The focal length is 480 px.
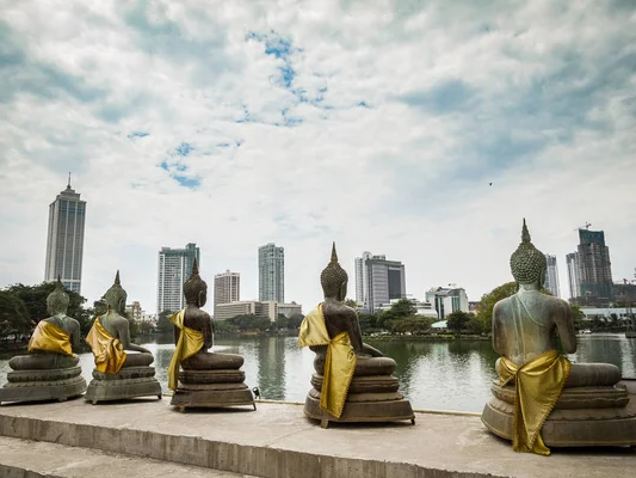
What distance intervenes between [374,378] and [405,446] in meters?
1.26

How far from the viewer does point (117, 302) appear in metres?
9.24

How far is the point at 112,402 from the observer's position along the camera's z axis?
8296mm

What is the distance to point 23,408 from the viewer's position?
311 inches

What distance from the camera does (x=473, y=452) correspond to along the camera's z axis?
4.49 m

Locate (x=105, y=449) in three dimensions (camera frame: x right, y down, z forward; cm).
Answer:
(-269, 267, 611)

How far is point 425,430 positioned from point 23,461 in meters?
4.73

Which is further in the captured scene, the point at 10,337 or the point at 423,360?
the point at 10,337

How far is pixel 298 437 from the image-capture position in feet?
17.3

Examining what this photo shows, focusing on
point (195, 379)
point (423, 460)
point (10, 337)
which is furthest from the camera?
point (10, 337)

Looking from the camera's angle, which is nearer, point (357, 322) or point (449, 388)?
point (357, 322)

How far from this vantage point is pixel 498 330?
5209 millimetres

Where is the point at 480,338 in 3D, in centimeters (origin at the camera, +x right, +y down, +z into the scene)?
(2174, 1338, 6411)

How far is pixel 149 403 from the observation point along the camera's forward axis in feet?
27.1

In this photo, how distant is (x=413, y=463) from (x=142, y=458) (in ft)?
11.1

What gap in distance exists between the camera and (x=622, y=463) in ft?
13.4

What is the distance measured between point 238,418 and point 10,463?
2689 millimetres

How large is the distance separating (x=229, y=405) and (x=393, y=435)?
9.53ft

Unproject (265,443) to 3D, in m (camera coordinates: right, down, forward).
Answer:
(-0.55, 2.14, 5.03)

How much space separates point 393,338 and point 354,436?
73033 millimetres

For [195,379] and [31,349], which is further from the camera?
[31,349]

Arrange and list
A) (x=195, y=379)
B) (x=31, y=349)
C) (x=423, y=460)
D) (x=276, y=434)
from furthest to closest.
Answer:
(x=31, y=349), (x=195, y=379), (x=276, y=434), (x=423, y=460)

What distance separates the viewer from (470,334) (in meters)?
70.5
